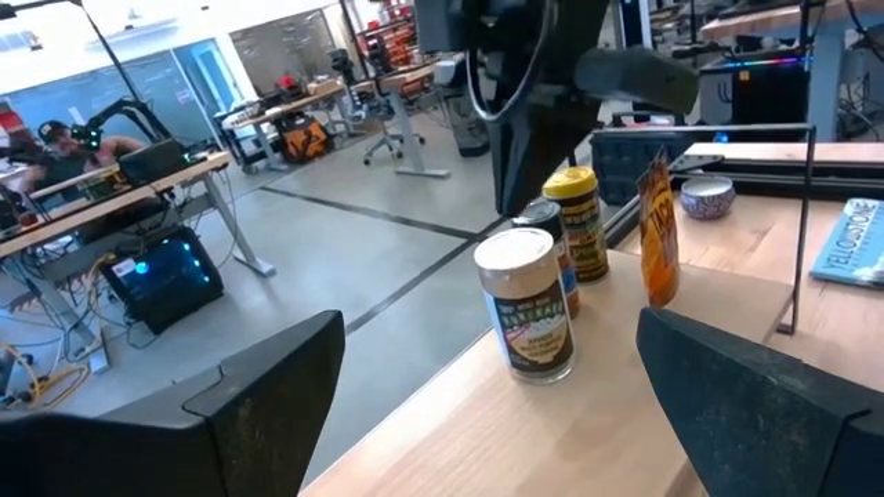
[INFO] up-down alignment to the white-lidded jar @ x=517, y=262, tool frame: Down by 0.06 metres
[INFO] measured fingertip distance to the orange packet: 0.31 metres
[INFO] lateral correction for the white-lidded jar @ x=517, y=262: Right by 0.04 metres
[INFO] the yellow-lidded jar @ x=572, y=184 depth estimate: 0.40 metres
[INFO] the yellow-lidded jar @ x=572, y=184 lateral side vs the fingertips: Right
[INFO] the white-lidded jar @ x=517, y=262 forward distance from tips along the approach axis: 0.19 metres
